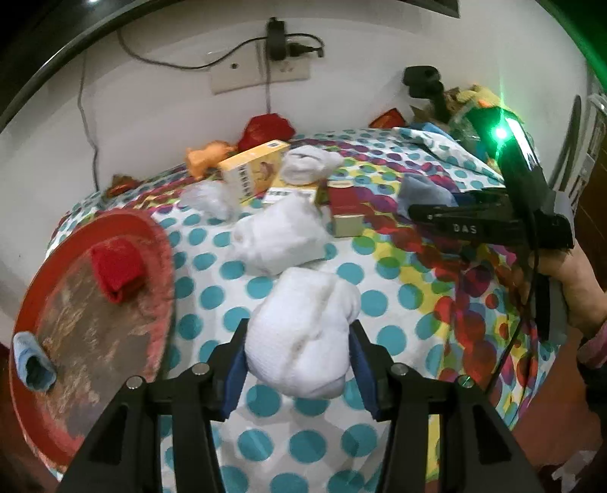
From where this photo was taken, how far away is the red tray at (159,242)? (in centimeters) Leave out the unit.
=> 18.6
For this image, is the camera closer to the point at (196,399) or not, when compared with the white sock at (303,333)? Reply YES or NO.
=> YES
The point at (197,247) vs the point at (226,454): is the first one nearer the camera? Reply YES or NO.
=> NO
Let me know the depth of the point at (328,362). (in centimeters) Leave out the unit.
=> 8.8
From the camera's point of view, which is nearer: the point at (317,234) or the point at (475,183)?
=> point at (317,234)
